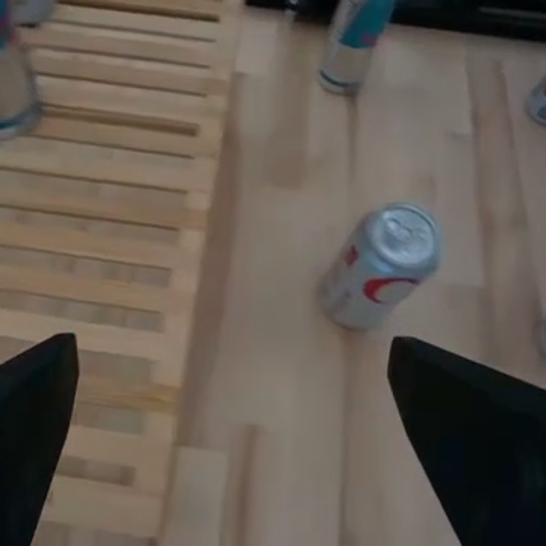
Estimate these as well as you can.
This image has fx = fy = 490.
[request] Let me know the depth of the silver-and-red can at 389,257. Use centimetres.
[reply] Roughly 34 centimetres.
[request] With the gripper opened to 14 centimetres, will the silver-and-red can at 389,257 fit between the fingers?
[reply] yes
